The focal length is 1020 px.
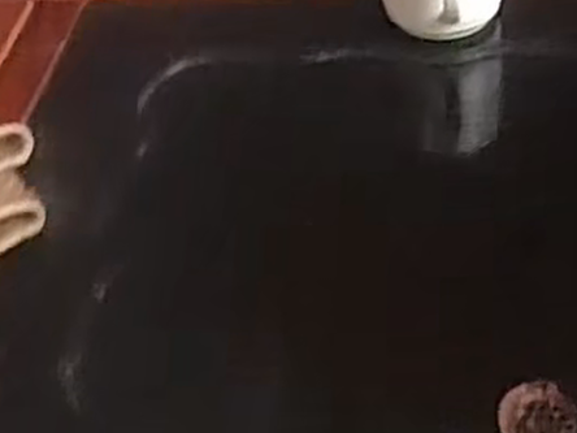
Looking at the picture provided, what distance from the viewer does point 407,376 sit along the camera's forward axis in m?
0.608

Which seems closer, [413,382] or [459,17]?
[459,17]

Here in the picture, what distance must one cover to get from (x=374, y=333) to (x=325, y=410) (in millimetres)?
56

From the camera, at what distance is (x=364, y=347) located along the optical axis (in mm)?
617

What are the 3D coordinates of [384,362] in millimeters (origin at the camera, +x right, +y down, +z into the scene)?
(57, 87, 613)

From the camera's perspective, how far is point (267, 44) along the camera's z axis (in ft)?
2.018

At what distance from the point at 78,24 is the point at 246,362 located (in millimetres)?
229

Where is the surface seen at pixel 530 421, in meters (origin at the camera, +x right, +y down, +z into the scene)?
(0.094, 0.080, 0.395)

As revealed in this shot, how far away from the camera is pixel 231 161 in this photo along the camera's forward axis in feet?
2.070

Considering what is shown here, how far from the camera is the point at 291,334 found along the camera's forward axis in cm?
63.0

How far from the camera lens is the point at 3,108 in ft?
1.866

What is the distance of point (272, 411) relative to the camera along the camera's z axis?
629 millimetres

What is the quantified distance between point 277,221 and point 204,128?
7.3 centimetres

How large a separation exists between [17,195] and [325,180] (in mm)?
203

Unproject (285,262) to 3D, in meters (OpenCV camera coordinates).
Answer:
(-0.002, 0.028, 0.630)

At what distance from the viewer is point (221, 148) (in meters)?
0.631

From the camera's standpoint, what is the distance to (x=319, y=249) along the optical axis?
0.624 metres

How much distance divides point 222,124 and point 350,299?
13.3cm

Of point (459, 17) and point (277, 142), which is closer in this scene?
point (459, 17)

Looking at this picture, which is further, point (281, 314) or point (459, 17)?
point (281, 314)

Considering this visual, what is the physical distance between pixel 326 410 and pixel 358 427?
22 mm
